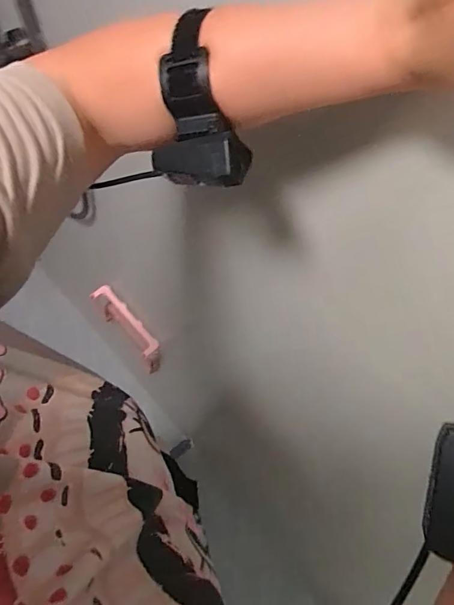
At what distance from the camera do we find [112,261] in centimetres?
108.9

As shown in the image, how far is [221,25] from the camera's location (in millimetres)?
295

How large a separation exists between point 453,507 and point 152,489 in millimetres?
188

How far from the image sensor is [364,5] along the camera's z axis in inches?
10.14

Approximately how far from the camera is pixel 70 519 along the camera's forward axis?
0.257 meters

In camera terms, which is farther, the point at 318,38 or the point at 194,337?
the point at 194,337

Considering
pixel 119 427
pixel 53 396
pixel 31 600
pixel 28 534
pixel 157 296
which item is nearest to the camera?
pixel 31 600

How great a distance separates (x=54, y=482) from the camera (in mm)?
252

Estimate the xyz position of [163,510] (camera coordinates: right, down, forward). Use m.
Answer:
(-0.044, 0.146, 0.320)

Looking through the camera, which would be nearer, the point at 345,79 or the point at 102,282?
the point at 345,79

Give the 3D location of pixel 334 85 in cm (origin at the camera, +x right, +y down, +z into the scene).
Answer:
(6.6, -13.4, 28.2)

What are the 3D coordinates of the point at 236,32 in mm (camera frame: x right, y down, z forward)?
(6, -171, 290)

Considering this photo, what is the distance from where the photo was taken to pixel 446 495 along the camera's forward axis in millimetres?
260

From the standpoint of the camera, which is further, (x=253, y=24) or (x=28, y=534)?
(x=253, y=24)

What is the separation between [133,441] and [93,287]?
841 millimetres

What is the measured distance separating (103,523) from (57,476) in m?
0.042

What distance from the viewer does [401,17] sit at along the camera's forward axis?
239 millimetres

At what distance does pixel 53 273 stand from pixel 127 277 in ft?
0.615

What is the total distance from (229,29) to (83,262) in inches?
35.07

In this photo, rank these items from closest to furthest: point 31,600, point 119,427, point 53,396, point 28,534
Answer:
1. point 31,600
2. point 28,534
3. point 53,396
4. point 119,427

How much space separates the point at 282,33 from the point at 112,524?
314mm

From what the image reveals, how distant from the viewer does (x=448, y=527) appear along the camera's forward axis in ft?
0.844

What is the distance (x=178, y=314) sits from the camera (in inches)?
43.74
